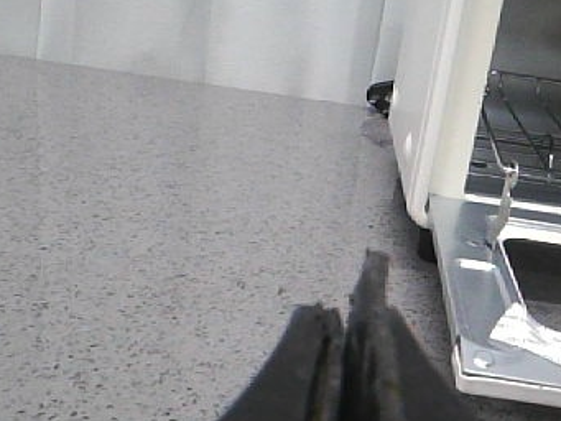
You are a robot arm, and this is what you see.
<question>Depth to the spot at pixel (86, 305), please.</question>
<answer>~35.0 centimeters</answer>
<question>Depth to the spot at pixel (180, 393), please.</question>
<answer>~29.5 centimeters</answer>
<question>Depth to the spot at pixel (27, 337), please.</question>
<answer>~32.0 centimeters</answer>
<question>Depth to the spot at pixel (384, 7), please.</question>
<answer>~73.5 centimeters</answer>
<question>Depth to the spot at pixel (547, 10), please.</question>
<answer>~58.1 centimeters</answer>
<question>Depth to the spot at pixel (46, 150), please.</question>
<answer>~53.5 centimeters</answer>
